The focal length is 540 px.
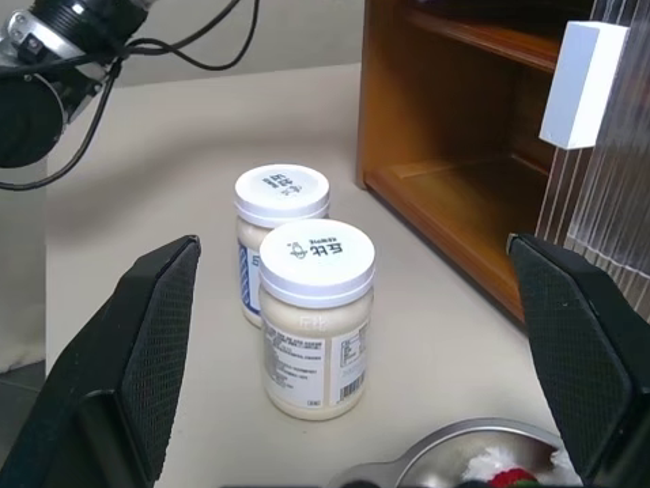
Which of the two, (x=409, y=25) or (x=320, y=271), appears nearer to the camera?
(x=320, y=271)

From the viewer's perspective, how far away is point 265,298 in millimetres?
241

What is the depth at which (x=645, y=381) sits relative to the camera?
0.227 feet

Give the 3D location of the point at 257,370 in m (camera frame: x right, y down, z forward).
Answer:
(-0.037, 0.069, 0.293)

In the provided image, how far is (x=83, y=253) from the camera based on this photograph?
36.7cm

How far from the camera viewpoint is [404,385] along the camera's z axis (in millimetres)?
284

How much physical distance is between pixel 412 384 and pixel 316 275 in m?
0.097

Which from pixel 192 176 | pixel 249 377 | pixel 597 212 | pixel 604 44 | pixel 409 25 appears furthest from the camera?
pixel 192 176

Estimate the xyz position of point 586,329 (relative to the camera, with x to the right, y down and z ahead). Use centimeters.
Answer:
(3.8, 1.3, 8.0)

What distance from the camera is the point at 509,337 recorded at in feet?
1.029

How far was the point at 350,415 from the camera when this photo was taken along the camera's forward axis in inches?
10.58

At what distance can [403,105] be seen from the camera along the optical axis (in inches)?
16.32

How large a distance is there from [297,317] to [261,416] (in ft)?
0.220

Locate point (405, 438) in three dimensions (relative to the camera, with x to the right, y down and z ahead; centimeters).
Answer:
(3.8, 9.2, 25.8)

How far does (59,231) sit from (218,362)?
0.179 metres

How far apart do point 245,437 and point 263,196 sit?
0.394 feet

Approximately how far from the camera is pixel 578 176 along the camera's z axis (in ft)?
0.834

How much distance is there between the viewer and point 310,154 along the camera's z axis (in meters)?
0.500

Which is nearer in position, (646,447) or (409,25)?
(646,447)

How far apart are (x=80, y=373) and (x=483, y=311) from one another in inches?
11.53

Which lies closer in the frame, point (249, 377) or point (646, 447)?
point (646, 447)

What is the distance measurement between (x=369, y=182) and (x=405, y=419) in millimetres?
215

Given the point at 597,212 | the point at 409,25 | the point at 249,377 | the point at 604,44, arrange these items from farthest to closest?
the point at 409,25
the point at 249,377
the point at 597,212
the point at 604,44
